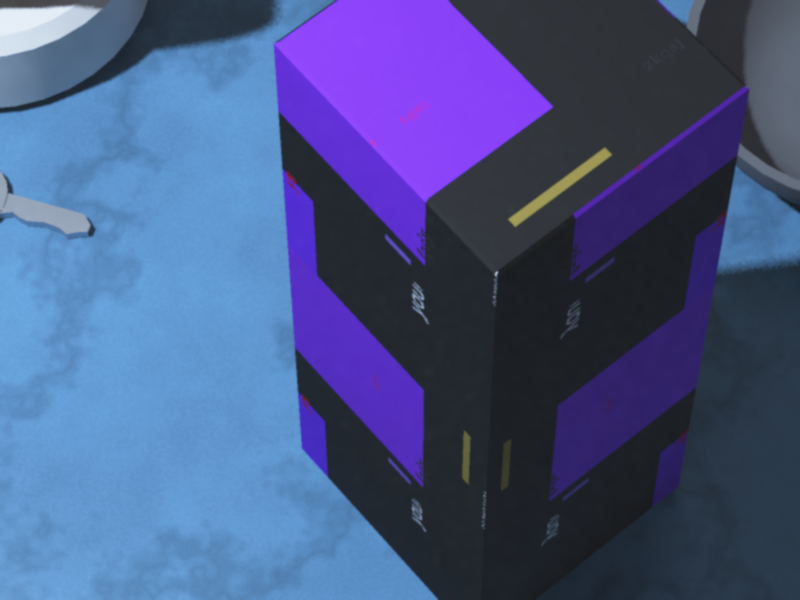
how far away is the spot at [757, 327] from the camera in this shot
89.5 cm

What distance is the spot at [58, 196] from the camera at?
91.4 cm

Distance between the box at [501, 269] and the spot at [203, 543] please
22.1 cm

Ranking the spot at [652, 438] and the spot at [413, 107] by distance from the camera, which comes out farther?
The spot at [652, 438]

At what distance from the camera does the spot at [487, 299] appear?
68.3 cm

